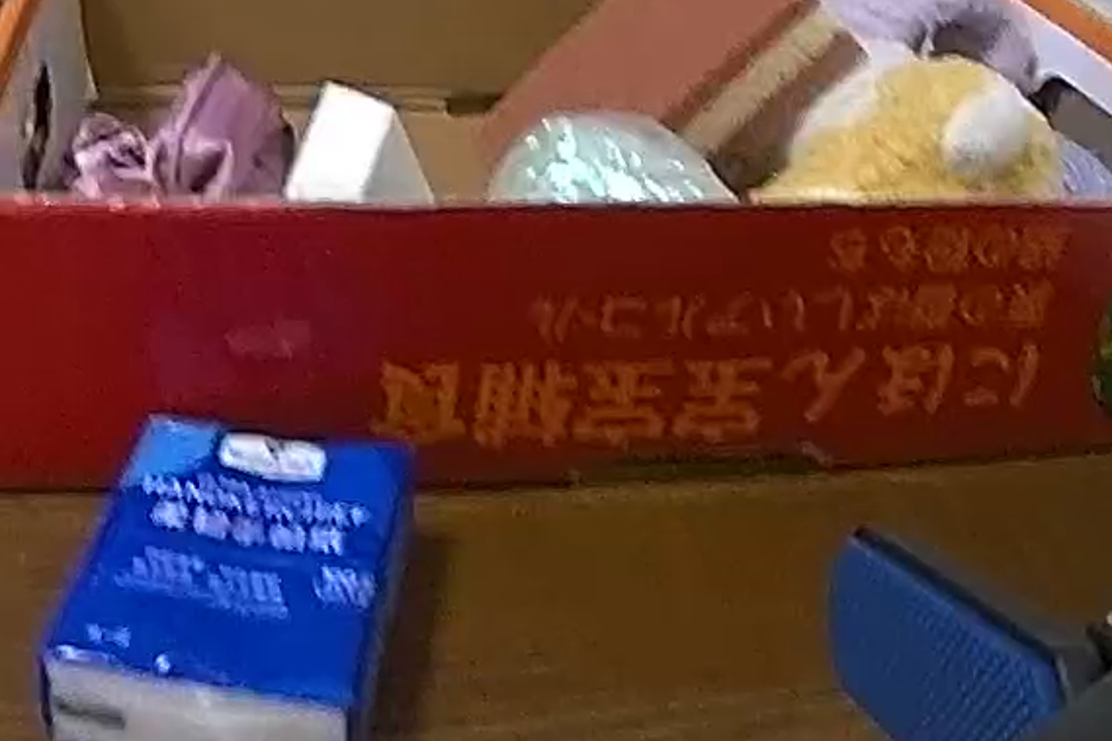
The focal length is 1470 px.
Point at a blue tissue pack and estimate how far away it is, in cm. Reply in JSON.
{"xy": [225, 595], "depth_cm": 23.8}
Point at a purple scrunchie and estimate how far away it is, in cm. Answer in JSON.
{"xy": [176, 135], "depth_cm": 34.8}
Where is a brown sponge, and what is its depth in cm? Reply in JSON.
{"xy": [673, 43], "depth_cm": 38.2}
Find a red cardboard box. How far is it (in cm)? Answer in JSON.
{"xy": [575, 368], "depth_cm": 29.7}
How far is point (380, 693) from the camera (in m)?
0.254
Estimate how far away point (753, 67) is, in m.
0.364
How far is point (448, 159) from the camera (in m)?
0.477
